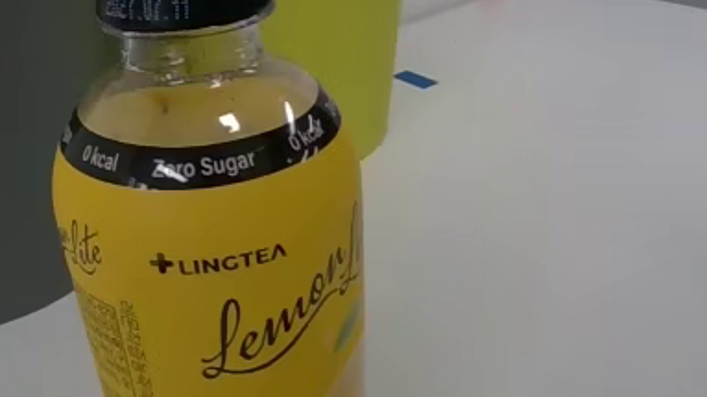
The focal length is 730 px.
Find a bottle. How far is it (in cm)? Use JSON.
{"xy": [215, 312], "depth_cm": 13.1}
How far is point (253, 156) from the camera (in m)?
0.125
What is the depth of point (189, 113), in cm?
12.5
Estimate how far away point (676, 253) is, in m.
0.370
